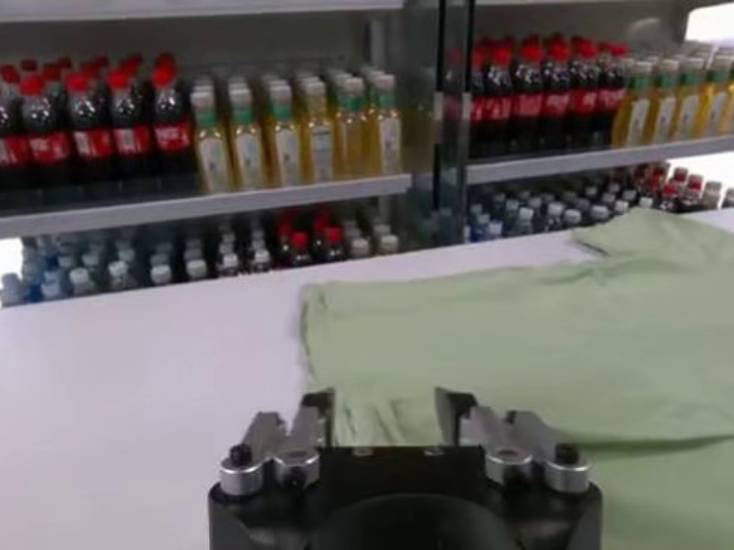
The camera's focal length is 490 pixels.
Query: Could you estimate how far the shirt at (598,344) is from the camera?
Result: roughly 39.3 cm
Query: Can you see whether the spot at (604,204) or the spot at (316,226) is farther from the camera?
Result: the spot at (604,204)
Query: distance from camera to the spot at (59,314)?
Result: roughly 45.0 cm
Query: depth check: the spot at (150,317) beyond the spot at (683,223)? Write 1 for yes and 0 for no.
Result: 0
Query: Let me know the depth of the spot at (685,56).
Result: roughly 122.8 cm
Query: Please tell me the depth of the spot at (416,244) as seen from the camera.
Result: roughly 109.4 cm
Query: Distance of the spot at (316,226) relative to the shirt at (598,344)?
Result: roughly 81.8 cm
Query: Next, the distance between the spot at (416,244) and the spot at (683,223).
Result: roughly 56.5 cm
